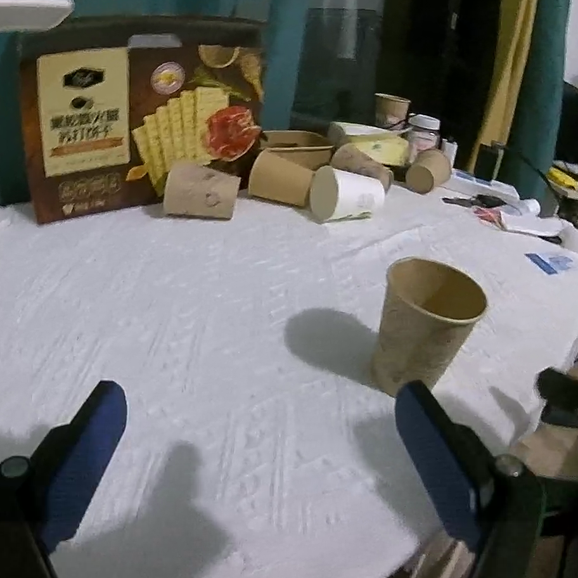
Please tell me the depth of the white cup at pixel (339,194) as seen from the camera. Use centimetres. Around 47.6 cm.
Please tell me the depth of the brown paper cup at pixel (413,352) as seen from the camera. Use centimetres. Around 24.1 cm.
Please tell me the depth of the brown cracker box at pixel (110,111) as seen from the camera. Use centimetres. Around 43.1 cm.
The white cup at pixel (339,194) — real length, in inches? Around 3.9 in long.
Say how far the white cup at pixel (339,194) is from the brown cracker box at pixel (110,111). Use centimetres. Around 30.9 cm, point to point.
